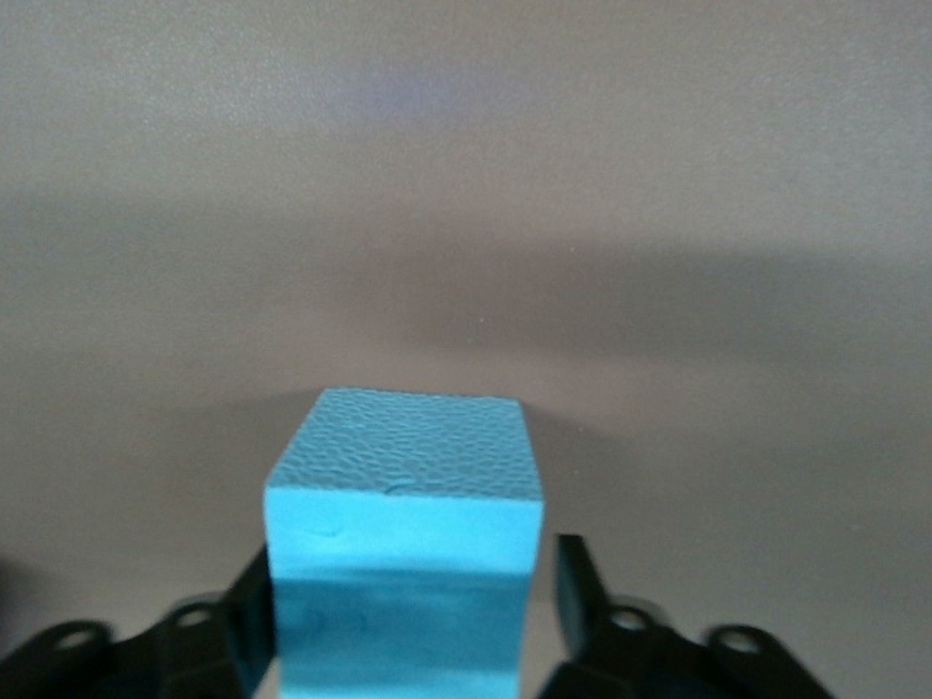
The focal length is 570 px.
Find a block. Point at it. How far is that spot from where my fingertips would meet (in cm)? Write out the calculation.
Where the fingertips would meet: pixel (432, 557), depth ≈ 16.4 cm
Block: pixel (401, 554), depth ≈ 12.2 cm
Ahead = object depth - fingertip depth = 12.2 - 16.4 = -4.2 cm
Right of the fingertips ≈ -0.4 cm
Down from the fingertips ≈ -1.6 cm
Straight-line distance = sqrt(ahead^2 + right^2 + down^2) = sqrt((-4.2)^2 + (-0.4)^2 + (-1.6)^2) = 4.5 cm
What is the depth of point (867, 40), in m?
0.146
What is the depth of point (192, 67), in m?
0.145
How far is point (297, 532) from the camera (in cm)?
11.9
